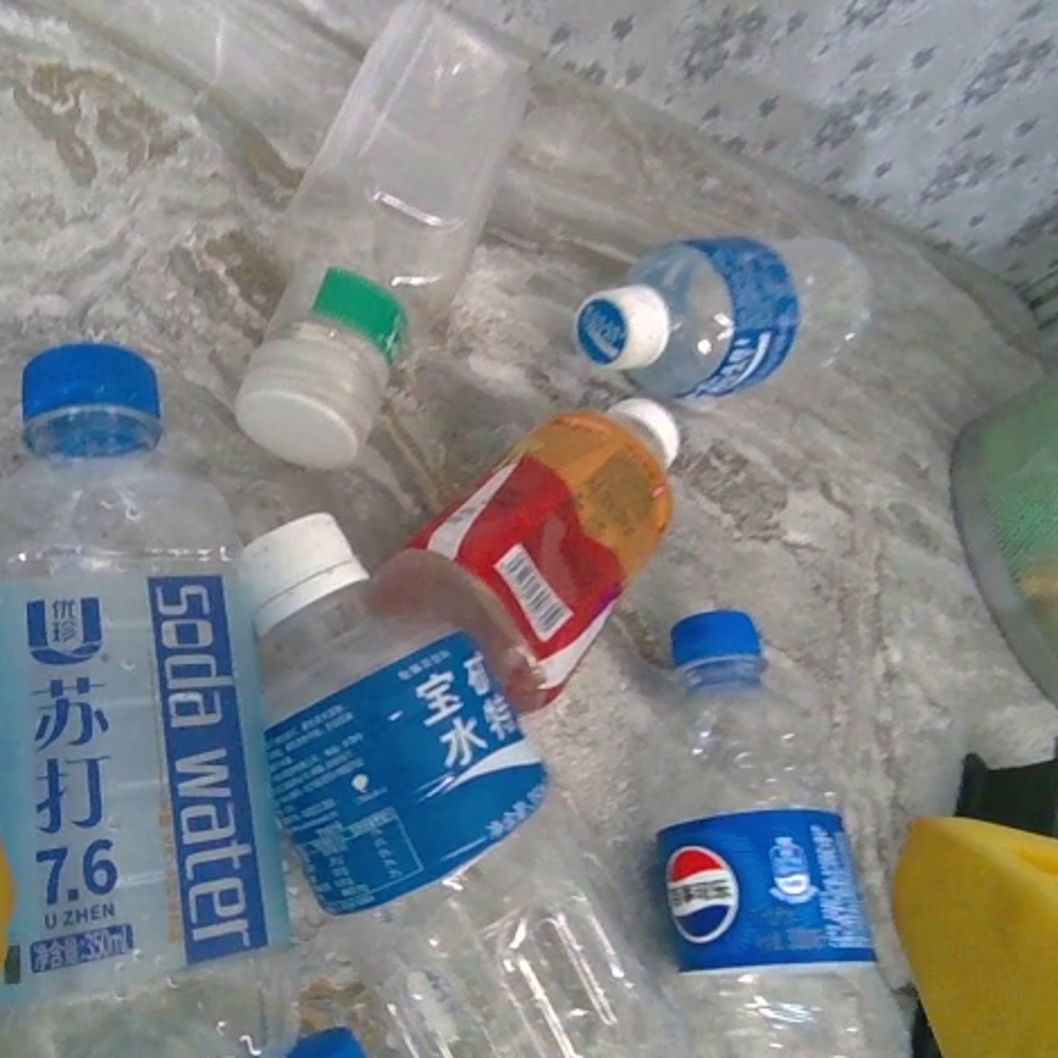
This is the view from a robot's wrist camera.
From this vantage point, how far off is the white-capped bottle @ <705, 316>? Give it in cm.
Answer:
~33.4 cm.
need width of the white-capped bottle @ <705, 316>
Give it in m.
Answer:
~0.060 m.
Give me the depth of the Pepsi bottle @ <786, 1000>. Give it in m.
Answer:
~0.240 m.
